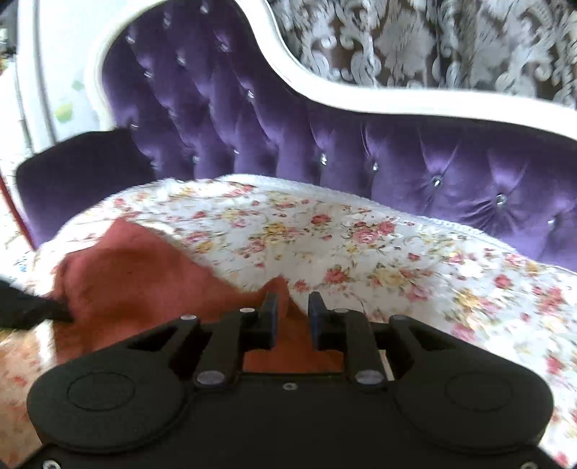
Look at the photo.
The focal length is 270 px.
Depth estimate for the purple tufted sofa at (397, 152), please. In m, please. Digits only.
0.361
Judging by depth only, is the spot at (433, 431) nearer to the viewer than the floral cloth at (361, 238)?
Yes.
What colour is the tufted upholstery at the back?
Purple
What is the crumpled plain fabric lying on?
It is lying on a flower-patterned cloth.
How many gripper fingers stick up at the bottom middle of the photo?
Two
